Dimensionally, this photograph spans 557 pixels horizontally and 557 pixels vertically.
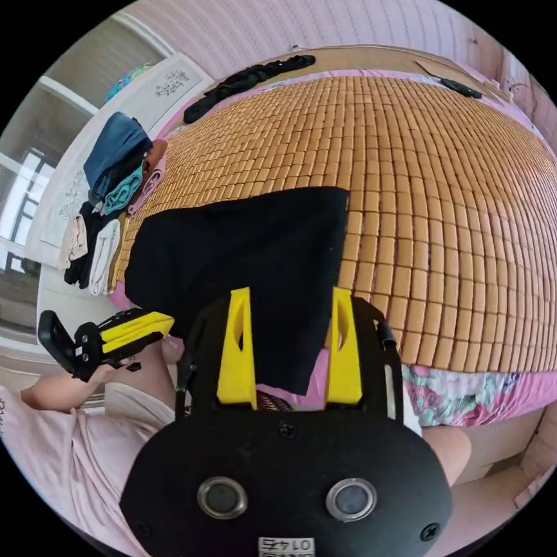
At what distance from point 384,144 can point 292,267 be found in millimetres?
317

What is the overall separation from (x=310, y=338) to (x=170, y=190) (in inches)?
25.24

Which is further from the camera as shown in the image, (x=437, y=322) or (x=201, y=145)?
(x=201, y=145)

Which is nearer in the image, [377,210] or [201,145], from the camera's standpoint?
[377,210]

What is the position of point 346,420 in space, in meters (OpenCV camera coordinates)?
(0.020, 0.043, 0.042)

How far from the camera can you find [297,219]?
0.910ft

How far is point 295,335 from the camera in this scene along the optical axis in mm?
242

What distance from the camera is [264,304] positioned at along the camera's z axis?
0.883 ft

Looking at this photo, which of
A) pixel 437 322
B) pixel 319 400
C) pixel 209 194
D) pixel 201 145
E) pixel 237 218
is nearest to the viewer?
pixel 437 322

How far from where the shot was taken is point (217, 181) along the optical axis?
1.373 feet

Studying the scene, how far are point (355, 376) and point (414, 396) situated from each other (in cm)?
21.6

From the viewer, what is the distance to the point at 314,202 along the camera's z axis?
0.894ft

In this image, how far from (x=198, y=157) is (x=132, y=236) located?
0.391 meters

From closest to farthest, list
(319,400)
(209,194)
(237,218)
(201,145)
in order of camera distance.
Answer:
(319,400), (237,218), (209,194), (201,145)

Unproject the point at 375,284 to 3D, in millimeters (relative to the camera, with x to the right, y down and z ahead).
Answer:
(130, 7, 220)

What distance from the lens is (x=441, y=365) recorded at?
0.514ft

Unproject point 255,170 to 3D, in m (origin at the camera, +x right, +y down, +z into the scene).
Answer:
(-0.056, -0.249, 0.376)

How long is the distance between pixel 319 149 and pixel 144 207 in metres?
0.695

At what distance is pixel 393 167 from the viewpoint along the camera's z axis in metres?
0.249

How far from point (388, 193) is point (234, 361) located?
311mm

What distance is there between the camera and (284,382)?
235 millimetres

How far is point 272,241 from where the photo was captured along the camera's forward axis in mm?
287
